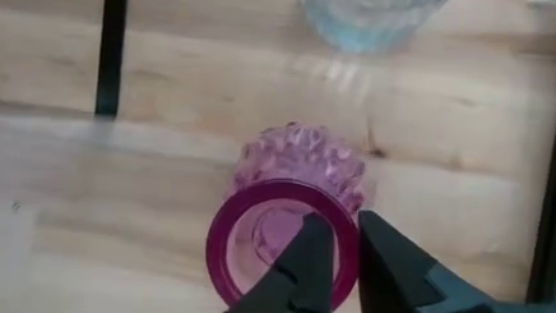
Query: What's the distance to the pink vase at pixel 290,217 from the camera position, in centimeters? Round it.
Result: 11 centimeters
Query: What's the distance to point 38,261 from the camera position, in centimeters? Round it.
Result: 22 centimeters
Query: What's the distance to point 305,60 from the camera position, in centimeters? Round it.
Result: 21 centimeters
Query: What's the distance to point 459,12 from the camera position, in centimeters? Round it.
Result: 20 centimeters
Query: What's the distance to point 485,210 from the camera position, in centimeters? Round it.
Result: 21 centimeters
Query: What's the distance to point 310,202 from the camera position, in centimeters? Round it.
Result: 11 centimeters
